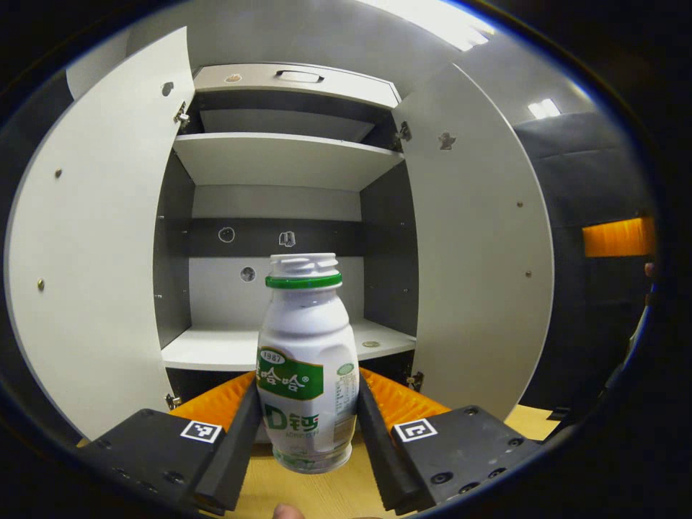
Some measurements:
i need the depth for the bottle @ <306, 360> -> 9.2 cm
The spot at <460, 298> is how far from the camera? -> 34.5 cm
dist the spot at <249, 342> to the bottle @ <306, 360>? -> 40.6 cm
